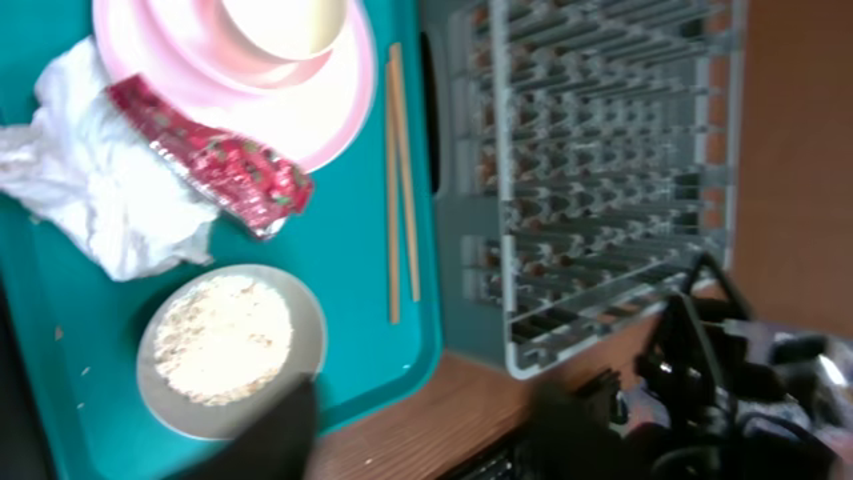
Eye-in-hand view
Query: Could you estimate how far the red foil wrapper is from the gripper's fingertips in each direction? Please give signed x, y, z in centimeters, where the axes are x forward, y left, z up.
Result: (19.8, 11.6, 7.2)
